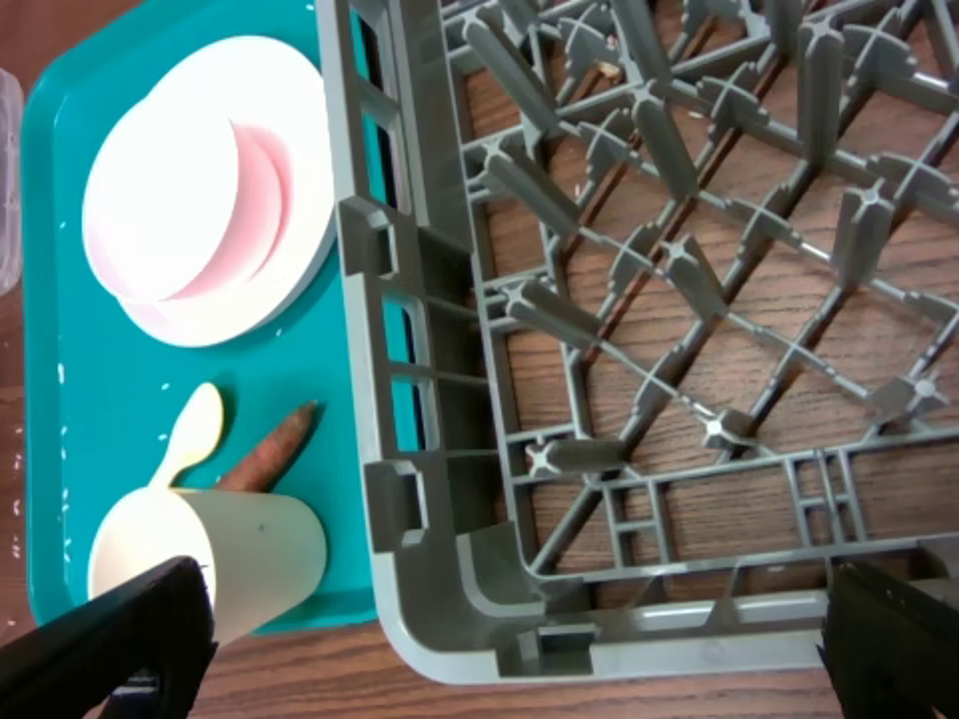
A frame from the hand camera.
Input: After a horizontal flip (left swapped with right), which half of the image would the part of the teal tray at (x=110, y=382) be in, right or left?
Output: right
Input: Cropping away the half of the image without the small bowl at (x=182, y=206), which half would be kept, left or right?
Output: left
